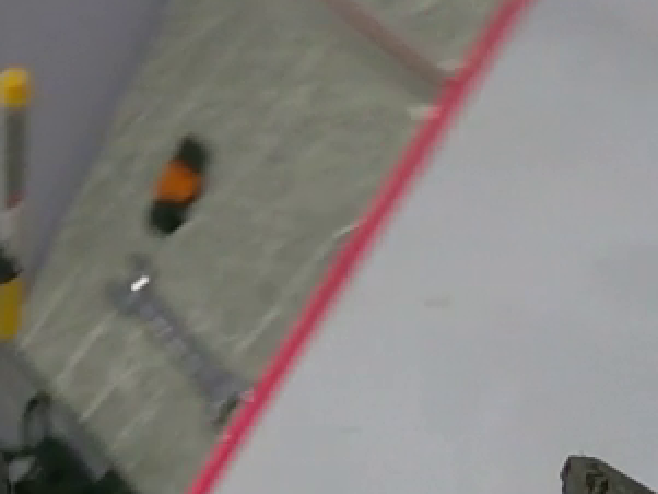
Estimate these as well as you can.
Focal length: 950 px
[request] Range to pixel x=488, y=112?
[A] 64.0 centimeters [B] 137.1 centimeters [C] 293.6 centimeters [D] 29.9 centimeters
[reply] D
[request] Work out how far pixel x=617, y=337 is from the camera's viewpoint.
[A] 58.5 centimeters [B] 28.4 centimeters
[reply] B
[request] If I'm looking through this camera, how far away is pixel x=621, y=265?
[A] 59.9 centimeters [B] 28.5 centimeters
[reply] B
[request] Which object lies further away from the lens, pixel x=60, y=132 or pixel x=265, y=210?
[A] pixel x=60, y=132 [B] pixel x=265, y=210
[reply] A
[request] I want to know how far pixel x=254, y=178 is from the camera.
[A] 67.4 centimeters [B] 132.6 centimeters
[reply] A
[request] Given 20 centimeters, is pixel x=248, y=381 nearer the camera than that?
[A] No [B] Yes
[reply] A
